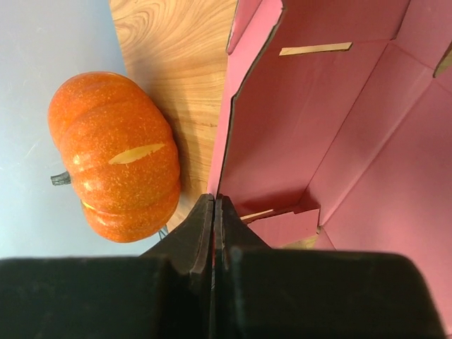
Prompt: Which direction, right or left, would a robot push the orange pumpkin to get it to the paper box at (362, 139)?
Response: right

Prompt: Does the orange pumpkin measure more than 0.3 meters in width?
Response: no

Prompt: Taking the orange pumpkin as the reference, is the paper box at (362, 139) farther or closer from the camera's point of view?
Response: closer

